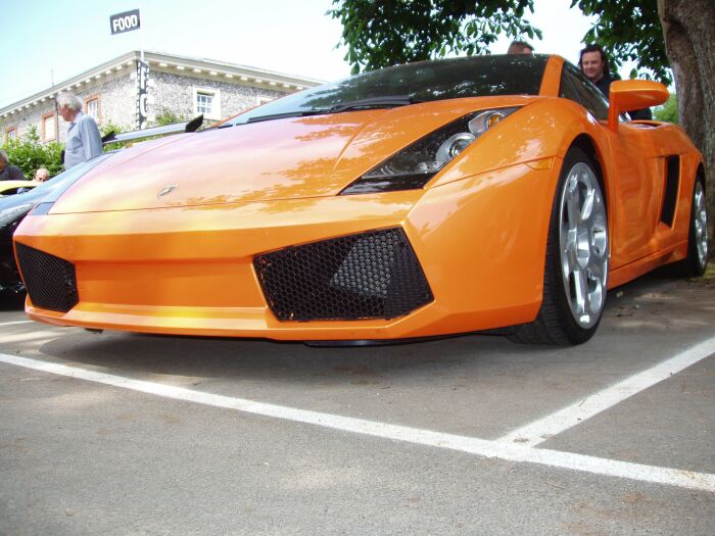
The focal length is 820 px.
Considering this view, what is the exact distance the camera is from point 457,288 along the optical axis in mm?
2613

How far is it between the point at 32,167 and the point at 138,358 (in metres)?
19.6

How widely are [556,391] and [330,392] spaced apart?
0.73 metres

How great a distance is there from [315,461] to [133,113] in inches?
1172

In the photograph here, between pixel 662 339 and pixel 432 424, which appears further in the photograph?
pixel 662 339

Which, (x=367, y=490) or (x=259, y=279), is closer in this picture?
(x=367, y=490)

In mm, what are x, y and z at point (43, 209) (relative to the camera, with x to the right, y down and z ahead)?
(-1283, -238, 3342)

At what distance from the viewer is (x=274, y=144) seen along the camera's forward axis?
313cm

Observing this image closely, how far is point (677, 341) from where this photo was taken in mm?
3314

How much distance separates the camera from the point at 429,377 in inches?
112

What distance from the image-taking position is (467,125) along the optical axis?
289 cm

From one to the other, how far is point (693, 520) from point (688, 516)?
0.02 metres

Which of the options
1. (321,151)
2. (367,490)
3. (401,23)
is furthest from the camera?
(401,23)

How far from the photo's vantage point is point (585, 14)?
10.2 meters

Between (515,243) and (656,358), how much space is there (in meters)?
0.76

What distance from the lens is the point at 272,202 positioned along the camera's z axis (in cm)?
269

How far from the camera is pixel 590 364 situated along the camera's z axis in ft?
9.61

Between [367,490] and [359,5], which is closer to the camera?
[367,490]

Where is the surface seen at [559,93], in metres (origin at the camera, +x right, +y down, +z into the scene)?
(0.85, -0.74, 3.46)

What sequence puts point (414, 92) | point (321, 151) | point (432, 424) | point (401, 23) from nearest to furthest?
1. point (432, 424)
2. point (321, 151)
3. point (414, 92)
4. point (401, 23)

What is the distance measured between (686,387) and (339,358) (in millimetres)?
1295

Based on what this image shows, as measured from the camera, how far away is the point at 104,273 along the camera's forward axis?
2953 millimetres

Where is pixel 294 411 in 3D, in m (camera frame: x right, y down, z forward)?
(-0.19, 0.43, 2.46)
